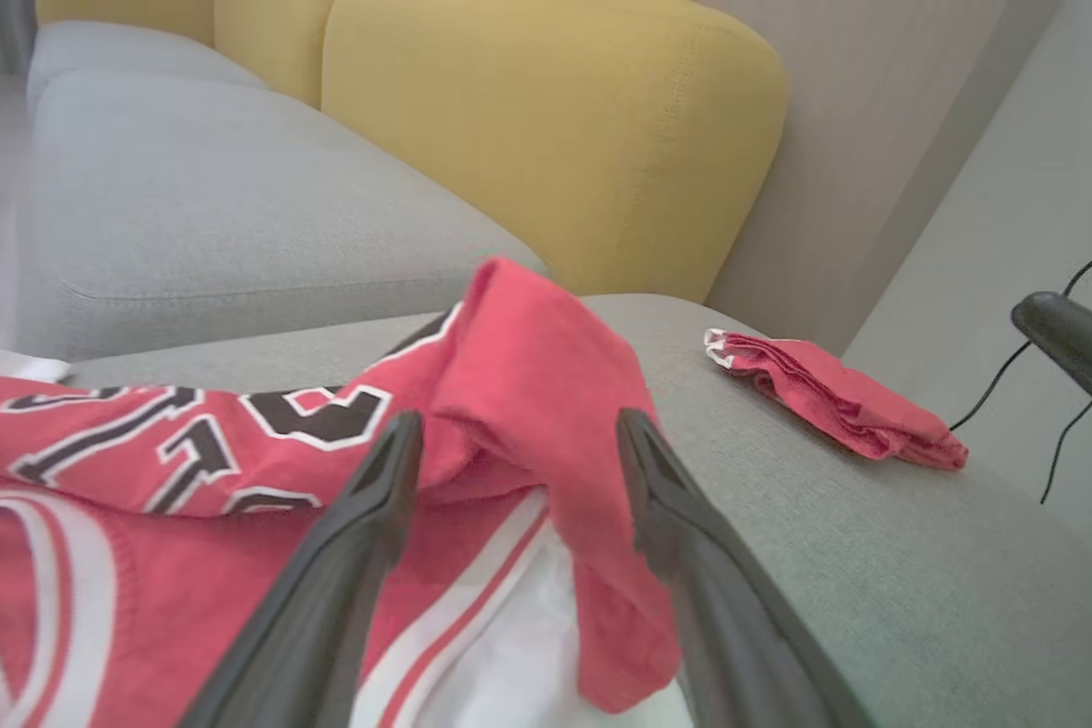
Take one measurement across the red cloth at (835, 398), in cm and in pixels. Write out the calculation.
Actual size ≈ 21.4 cm
Edges: (719, 329), (956, 469)
Size in the image = √((956 - 719)² + (469 - 329)²) = 275 px
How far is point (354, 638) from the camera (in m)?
0.068
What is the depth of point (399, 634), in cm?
16.4
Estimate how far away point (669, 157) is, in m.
0.618
